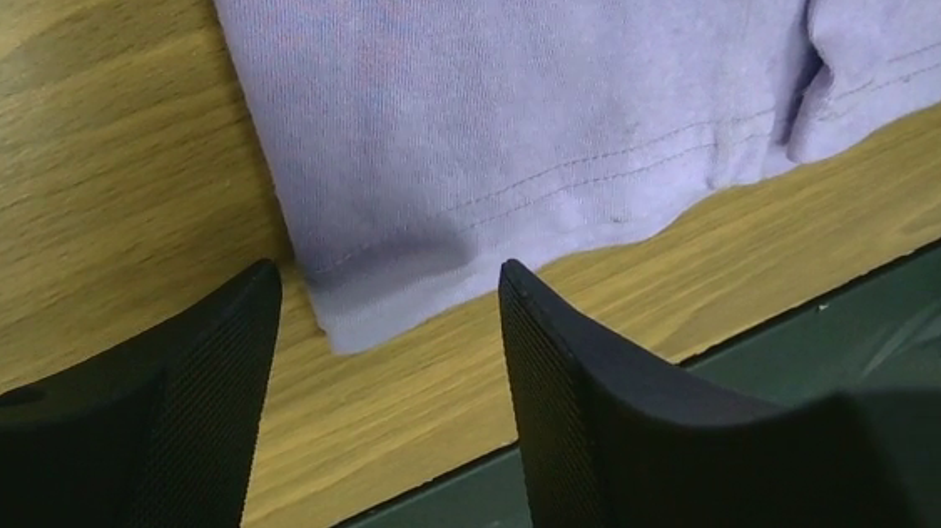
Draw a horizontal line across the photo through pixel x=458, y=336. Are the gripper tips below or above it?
above
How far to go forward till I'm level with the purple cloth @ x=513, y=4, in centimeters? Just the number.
3.1
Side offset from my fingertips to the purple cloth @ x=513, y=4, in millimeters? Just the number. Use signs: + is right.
27
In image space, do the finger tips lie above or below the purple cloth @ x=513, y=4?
below
